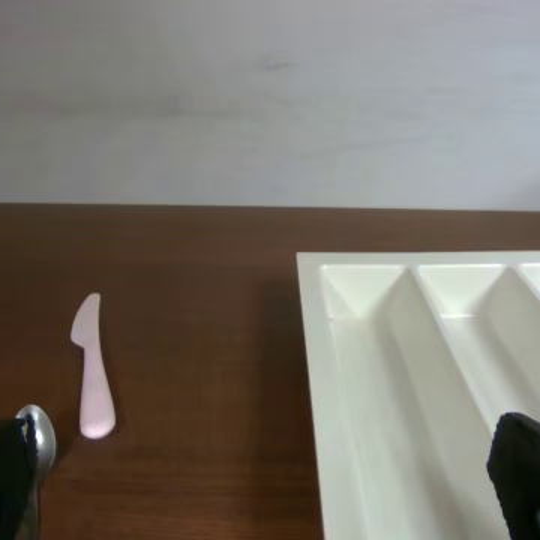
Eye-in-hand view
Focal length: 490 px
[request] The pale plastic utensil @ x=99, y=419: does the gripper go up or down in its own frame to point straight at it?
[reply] down
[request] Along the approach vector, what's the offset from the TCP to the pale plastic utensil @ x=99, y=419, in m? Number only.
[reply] 0.16
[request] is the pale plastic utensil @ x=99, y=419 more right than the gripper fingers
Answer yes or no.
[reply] No
